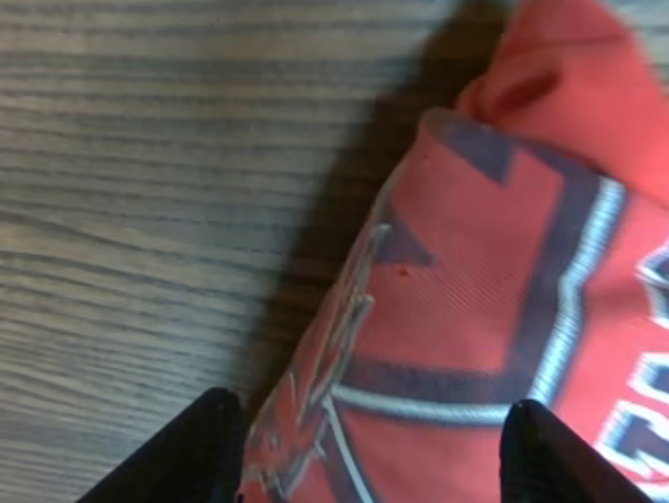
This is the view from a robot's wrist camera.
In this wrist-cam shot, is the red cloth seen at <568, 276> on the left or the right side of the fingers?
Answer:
right
